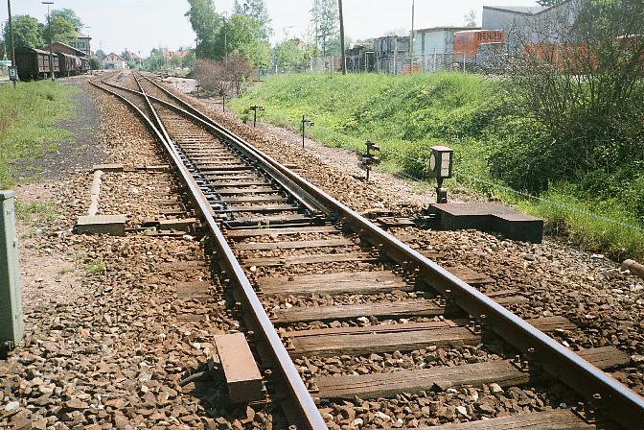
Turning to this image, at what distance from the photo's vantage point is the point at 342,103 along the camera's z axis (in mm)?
26750

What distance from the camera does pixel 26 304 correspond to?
16.9ft

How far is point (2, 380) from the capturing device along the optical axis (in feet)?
12.6

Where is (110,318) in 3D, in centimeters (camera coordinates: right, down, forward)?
(-157, 77, 486)

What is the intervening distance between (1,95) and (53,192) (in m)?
20.6

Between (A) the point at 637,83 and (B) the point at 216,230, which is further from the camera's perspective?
(A) the point at 637,83

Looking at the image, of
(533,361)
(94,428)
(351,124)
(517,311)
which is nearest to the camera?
(94,428)

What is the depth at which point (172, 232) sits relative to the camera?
24.1ft

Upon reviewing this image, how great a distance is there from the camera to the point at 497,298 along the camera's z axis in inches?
208

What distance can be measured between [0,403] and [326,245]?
3.76 meters

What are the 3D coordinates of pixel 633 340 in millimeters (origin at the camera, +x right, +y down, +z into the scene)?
(2169, 870, 4543)

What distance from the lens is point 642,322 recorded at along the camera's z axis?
4930 mm

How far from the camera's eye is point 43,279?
5734 mm

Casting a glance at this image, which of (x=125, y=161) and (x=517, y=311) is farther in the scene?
(x=125, y=161)

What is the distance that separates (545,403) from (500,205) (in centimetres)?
495

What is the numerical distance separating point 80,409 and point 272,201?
5.76m

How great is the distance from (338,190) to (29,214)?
436 centimetres

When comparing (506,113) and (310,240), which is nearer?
(310,240)

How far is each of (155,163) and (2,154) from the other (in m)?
3.61

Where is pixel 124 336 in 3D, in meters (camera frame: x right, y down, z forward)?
(-1.38, 0.84, 4.55)

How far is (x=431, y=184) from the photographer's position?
11.2m

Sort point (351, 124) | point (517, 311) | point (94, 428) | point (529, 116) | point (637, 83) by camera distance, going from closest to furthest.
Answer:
point (94, 428) < point (517, 311) < point (637, 83) < point (529, 116) < point (351, 124)

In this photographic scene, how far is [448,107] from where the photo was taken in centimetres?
1903
